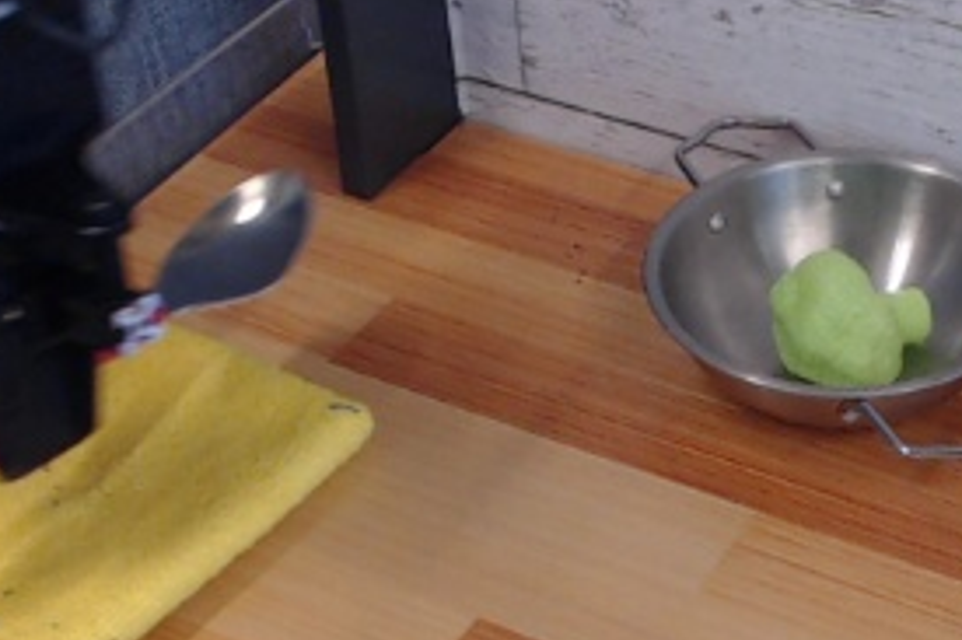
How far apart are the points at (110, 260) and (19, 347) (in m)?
0.030
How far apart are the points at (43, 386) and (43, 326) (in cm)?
2.1
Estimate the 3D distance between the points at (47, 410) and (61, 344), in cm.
2.0
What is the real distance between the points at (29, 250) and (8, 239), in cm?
0.6
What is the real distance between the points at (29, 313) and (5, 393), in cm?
1.8
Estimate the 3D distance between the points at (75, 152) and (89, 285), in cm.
3.0
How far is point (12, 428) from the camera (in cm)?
44.1
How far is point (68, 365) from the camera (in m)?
0.454
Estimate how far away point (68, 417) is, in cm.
45.9
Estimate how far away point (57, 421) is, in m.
0.456
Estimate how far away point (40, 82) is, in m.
0.429
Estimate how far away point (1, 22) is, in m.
0.416
